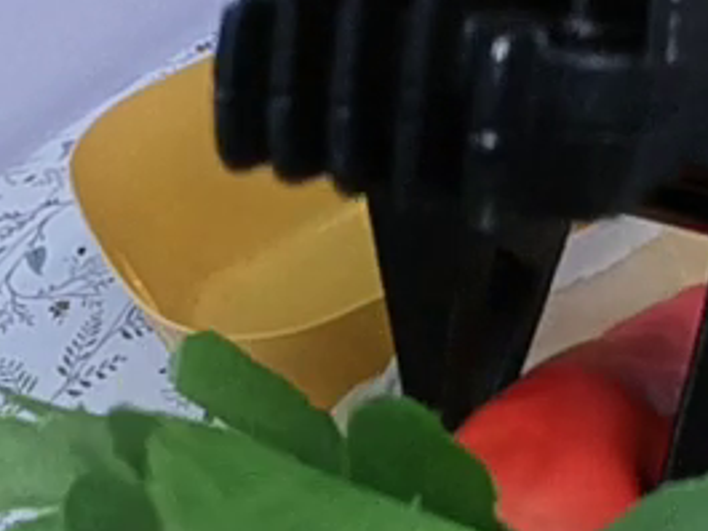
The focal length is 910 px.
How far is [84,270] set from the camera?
1.703 ft

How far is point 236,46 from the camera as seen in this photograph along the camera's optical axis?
0.211ft

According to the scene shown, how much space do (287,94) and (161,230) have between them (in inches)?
14.94

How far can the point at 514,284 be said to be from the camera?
0.514ft

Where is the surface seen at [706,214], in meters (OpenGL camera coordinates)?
(0.051, 0.008, -0.126)

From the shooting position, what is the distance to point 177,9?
75.9 centimetres

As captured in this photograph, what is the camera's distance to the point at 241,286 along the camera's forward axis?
1.508 feet

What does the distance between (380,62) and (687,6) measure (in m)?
0.024

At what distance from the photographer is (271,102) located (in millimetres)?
63

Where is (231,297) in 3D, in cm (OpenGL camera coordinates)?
(-6.2, -1.6, -45.6)

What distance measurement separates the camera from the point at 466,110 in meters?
0.056

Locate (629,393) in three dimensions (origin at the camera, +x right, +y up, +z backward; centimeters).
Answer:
(4.5, -2.1, -14.5)

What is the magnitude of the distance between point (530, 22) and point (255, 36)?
20 mm

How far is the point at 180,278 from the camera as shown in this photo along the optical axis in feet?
1.459

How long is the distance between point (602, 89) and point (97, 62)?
71.0cm

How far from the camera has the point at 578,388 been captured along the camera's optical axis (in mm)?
145

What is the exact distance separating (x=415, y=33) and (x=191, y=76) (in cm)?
37.5
